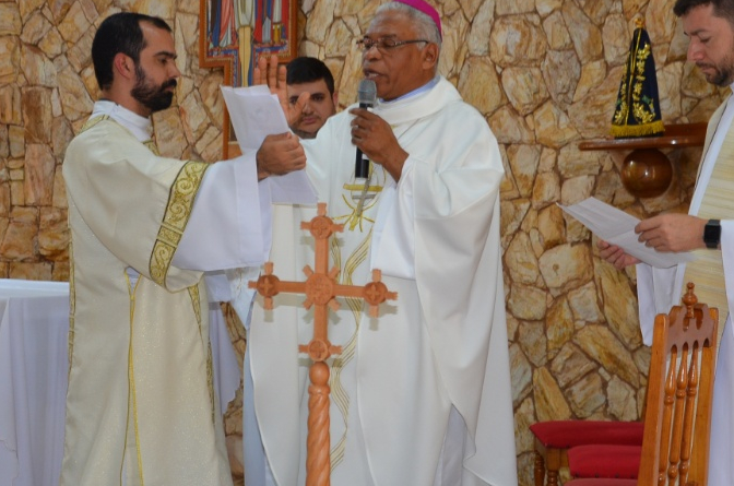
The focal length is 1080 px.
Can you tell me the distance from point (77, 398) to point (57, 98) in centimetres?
395

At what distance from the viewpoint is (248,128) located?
2994 mm

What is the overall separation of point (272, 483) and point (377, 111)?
4.39 ft

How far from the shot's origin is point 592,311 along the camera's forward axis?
529cm

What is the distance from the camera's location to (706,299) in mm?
3219

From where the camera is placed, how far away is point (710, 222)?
3.06 metres

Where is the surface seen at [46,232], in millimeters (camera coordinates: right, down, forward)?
(-2076, -70, 7032)

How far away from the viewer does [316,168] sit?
3.85m

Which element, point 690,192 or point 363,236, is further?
point 690,192

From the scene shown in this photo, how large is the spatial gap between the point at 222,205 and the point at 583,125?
2683 mm

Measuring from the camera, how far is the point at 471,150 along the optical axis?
11.6 ft

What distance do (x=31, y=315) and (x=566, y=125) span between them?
2717 mm

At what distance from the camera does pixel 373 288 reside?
218cm

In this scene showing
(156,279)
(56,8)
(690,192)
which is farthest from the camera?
(56,8)

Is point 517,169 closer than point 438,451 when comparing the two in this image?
No

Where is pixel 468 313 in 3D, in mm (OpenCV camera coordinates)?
(328, 230, 3486)

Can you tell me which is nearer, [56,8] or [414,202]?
[414,202]

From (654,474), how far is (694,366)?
0.35m

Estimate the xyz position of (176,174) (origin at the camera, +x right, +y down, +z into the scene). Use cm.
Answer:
(-55, -20, 315)

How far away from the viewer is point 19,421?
3911mm

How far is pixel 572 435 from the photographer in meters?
4.17

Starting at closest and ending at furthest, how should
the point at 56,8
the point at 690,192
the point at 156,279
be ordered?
the point at 156,279, the point at 690,192, the point at 56,8

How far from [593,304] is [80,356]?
2719 millimetres
